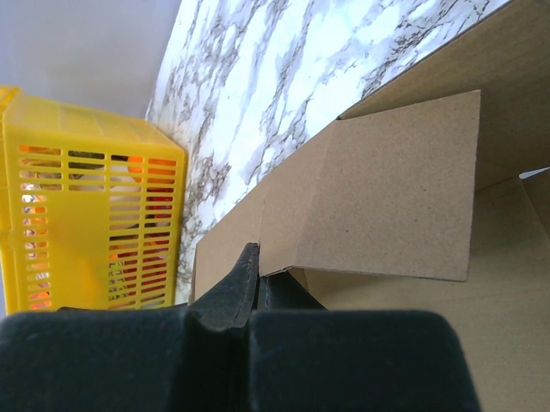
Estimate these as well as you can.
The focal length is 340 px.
- shallower of the point at x=537, y=287 and the point at x=105, y=140: point at x=537, y=287
- camera range to the point at x=375, y=130 (m): 0.09
- closer to camera (the point at x=175, y=63 vs the point at x=321, y=214): point at x=321, y=214
